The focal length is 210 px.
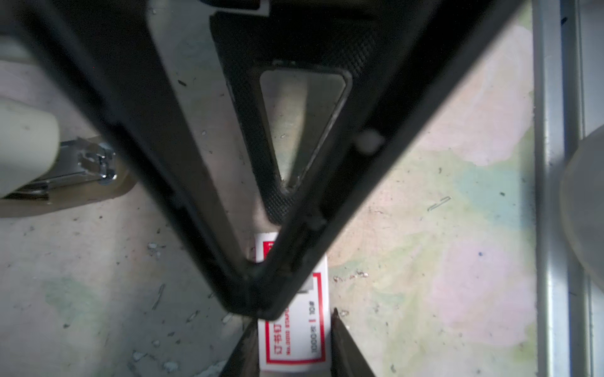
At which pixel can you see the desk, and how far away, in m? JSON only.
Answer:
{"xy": [425, 294], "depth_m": 0.099}

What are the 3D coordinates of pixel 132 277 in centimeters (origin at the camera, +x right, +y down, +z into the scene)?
(-7.8, 3.2, 10.3)

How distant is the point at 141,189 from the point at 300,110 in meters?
0.088

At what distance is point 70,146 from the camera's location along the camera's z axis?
0.293 ft

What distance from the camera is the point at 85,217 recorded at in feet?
0.347

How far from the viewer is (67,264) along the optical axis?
10.4 cm

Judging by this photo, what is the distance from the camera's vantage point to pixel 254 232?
0.103 metres

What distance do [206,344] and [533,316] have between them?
0.152m

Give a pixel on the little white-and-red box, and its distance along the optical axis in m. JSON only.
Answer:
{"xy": [294, 342], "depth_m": 0.084}

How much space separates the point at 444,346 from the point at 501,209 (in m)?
0.067

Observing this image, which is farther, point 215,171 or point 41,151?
point 215,171

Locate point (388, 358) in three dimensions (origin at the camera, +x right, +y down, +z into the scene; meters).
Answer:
(0.043, 0.065, 0.097)

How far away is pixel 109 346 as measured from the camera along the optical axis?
3.92 inches

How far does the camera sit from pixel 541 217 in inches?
4.02

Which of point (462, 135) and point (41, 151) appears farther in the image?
point (462, 135)

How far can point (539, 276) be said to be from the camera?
9.9 centimetres

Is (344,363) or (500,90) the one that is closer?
(344,363)

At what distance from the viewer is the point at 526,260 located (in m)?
0.100

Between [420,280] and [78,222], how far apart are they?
16.9 centimetres
